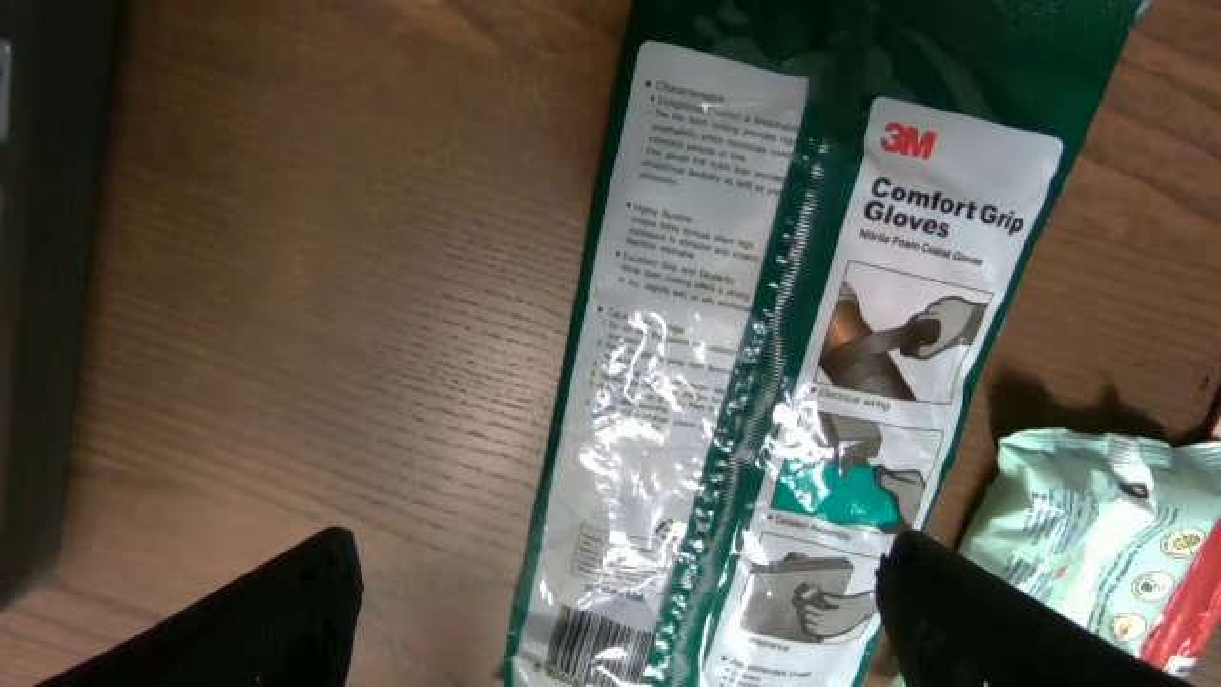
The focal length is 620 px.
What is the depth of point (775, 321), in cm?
19.0
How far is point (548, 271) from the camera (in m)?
0.206
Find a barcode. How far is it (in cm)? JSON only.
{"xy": [600, 649], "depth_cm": 22.8}
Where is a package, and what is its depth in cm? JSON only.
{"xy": [846, 134], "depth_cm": 17.7}
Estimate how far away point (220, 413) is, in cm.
22.6
